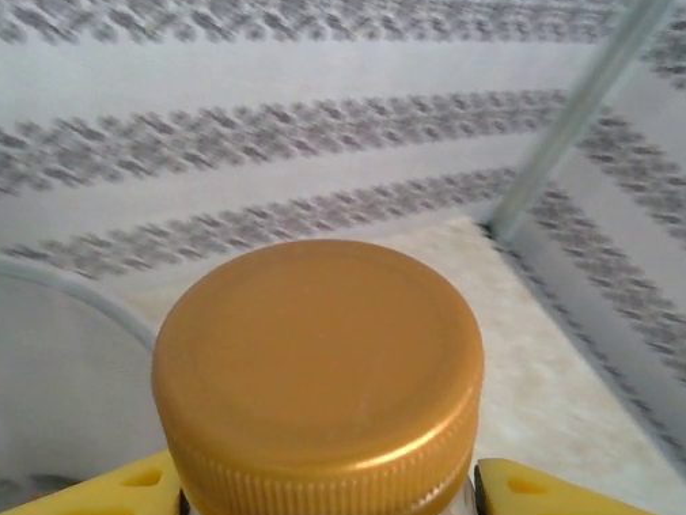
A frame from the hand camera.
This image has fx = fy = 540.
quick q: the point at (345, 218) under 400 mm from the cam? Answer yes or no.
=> no
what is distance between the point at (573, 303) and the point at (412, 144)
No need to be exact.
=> 381 mm
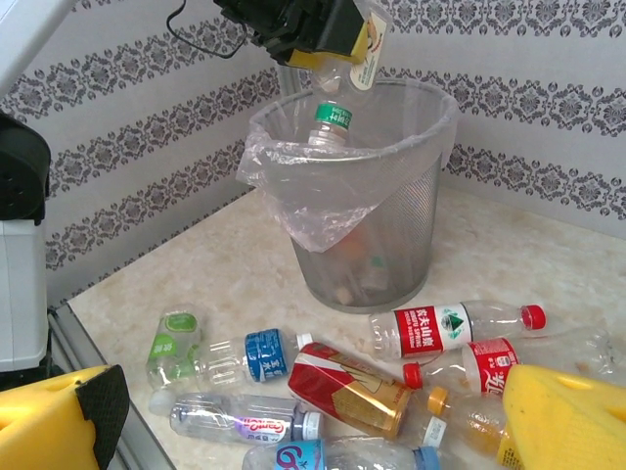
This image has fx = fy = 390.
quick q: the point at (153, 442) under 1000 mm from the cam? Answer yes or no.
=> yes
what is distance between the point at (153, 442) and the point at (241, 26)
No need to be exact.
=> 822 mm
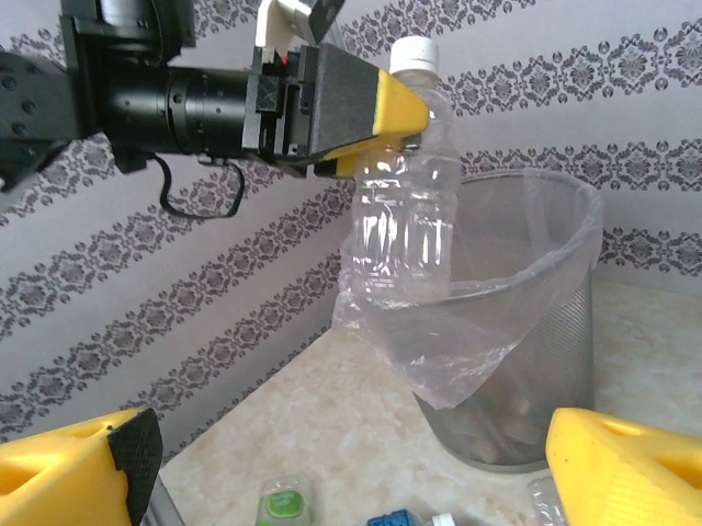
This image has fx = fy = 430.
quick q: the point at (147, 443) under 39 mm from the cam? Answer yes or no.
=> no
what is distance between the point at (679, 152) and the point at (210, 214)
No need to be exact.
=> 704 mm
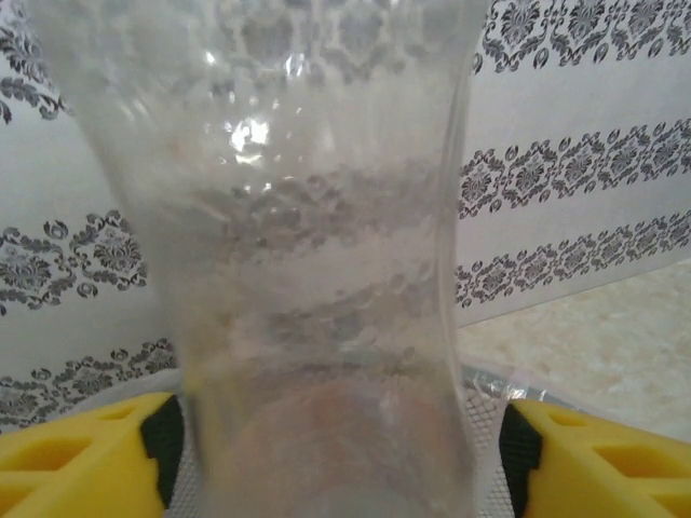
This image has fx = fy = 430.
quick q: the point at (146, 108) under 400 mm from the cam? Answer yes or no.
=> yes
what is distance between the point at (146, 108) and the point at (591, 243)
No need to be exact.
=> 495 mm
